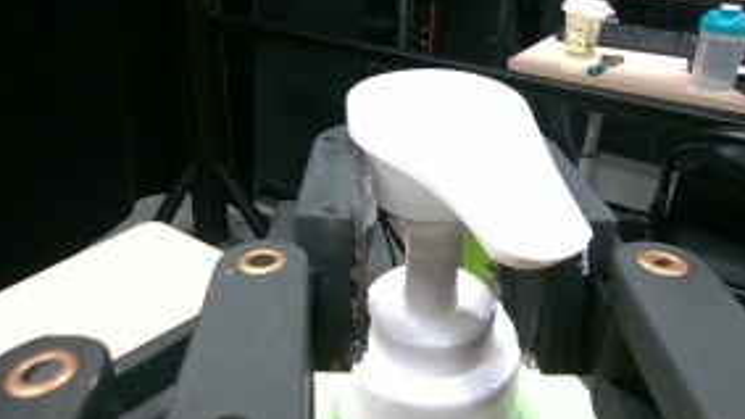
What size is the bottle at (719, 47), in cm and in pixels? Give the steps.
Physical span ≈ 15.6 cm
Opposite edges: (705, 87), (734, 5)
Span in pixels = √((734 - 705)² + (87 - 5)²) = 87 px
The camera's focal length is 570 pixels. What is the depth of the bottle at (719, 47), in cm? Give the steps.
Distance = focal length × physical span / span in pixels = 570 × 15.6 / 87 = 102.2 cm
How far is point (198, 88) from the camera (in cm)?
162.0
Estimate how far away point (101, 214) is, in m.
1.67
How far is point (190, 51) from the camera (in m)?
1.58
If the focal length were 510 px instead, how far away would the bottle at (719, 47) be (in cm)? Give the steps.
Distance = focal length × physical span / span in pixels = 510 × 15.6 / 87 = 91.4 cm
